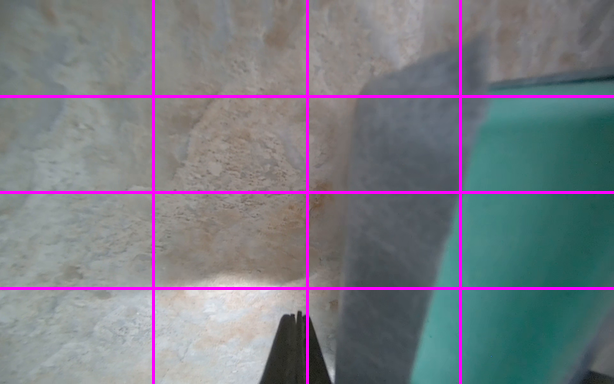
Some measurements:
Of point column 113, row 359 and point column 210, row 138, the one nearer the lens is point column 210, row 138.
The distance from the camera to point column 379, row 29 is 0.075 meters.
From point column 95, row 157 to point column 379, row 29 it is 0.104 meters.
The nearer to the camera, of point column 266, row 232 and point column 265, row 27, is point column 265, row 27.
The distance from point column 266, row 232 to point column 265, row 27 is 0.069 meters.
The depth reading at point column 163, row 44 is 0.064 meters.
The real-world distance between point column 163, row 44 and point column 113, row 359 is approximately 0.125 meters.
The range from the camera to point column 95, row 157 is 0.070 meters.
